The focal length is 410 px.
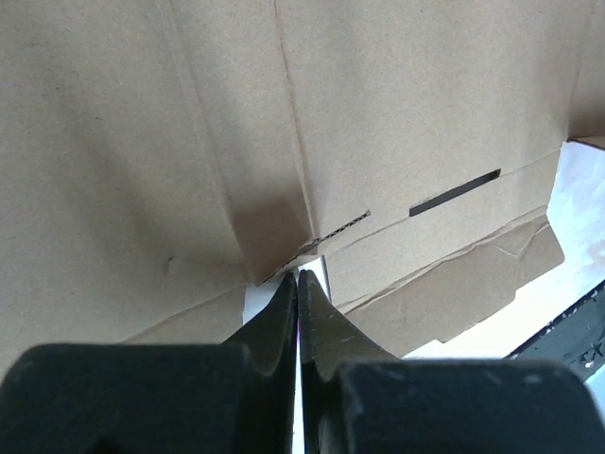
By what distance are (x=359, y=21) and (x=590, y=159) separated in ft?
0.59

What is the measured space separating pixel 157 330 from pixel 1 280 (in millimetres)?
46

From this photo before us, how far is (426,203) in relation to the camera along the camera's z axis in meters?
0.17

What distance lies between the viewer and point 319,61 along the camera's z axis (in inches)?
4.77

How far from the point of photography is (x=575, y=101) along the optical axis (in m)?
0.19

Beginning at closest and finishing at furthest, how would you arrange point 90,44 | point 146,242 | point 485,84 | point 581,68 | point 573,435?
point 573,435 → point 90,44 → point 146,242 → point 485,84 → point 581,68

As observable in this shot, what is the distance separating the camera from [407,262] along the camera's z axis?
18.1 cm

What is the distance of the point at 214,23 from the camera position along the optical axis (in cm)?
10.3

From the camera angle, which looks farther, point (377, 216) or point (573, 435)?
point (377, 216)

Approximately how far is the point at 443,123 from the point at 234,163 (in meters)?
0.08

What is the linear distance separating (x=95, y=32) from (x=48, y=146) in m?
0.03

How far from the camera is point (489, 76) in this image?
0.16 metres

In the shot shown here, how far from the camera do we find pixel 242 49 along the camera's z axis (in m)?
0.11

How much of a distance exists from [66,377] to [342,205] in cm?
12.3

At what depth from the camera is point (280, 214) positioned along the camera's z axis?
0.14m

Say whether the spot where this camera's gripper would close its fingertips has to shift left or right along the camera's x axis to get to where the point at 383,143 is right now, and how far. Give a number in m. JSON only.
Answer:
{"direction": "right", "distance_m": 0.030}

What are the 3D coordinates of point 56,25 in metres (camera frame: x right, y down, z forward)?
(-0.053, -0.044, 0.087)

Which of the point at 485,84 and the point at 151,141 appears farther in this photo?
the point at 485,84

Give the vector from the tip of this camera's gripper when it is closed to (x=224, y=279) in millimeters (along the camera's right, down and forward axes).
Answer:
(-25, -2, -13)

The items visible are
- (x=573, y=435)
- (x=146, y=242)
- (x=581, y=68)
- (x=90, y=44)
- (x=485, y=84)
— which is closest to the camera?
(x=573, y=435)

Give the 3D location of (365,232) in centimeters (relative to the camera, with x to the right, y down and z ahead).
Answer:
(2.5, 0.2, 16.0)

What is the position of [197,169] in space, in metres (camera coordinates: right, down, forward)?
(-0.030, -0.016, 0.117)

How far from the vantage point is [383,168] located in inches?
5.95

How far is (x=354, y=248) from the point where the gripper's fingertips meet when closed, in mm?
27

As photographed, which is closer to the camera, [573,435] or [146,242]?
[573,435]

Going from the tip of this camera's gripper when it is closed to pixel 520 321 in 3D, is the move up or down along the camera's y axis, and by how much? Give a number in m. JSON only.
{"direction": "down", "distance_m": 0.043}

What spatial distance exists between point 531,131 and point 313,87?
118 millimetres
